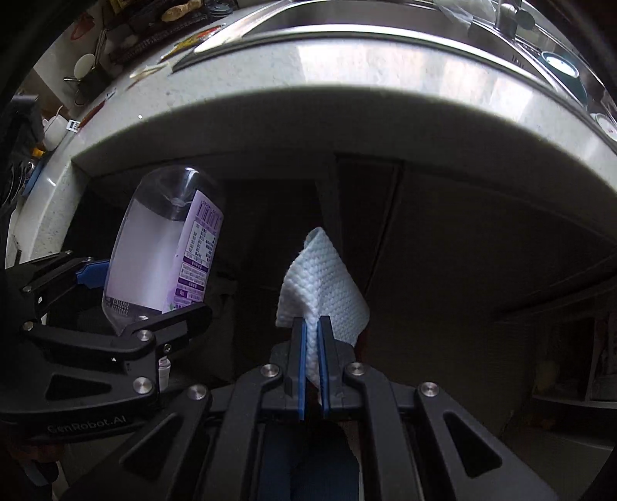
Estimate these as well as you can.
point-to-point distance the surface at (x=305, y=183)–the surface at (x=177, y=88) ... 0.134m
the surface at (x=305, y=183)/the surface at (x=319, y=139) farther from lens ... the surface at (x=305, y=183)
estimated 3D distance, the surface at (x=479, y=369) to the surface at (x=319, y=139) ... 0.929m
lens-to-surface at (x=326, y=287) distance ... 0.121m
lens-to-surface at (x=325, y=159) distance ... 0.145m
